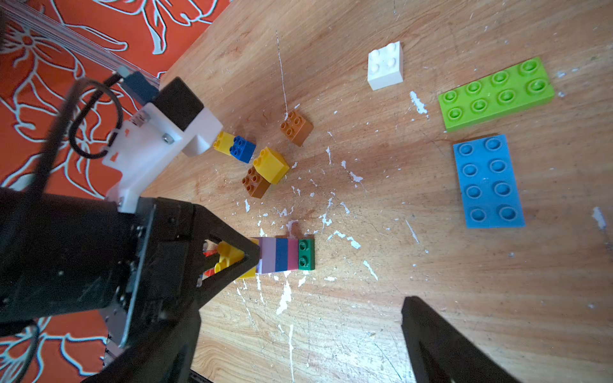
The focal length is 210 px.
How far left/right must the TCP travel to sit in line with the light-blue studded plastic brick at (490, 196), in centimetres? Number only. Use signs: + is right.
+14.0

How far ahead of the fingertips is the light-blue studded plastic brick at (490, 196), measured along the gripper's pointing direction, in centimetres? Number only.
7.7

